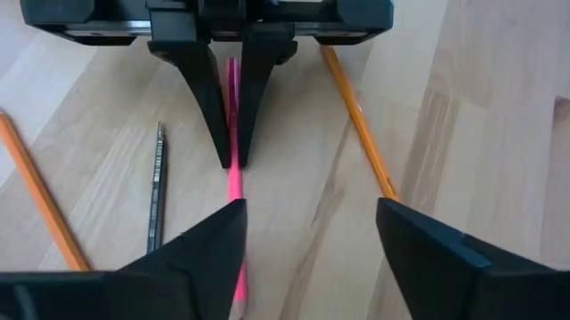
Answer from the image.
Along the tool axis, the orange pencil at (62, 236) sits beyond the tool tip by 4 centimeters.
I need to move sideways to line up with the orange pencil at (62, 236), and the move is 14 centimeters to the left.
From the viewpoint of this photo, the pink pencil at (234, 174) is 18 centimeters away.
The sideways correction needed to align the end effector with the pink pencil at (234, 174) is 4 centimeters to the left.
Aiming the end effector at the orange pencil at (62, 236) requires, in the camera image, a move down.
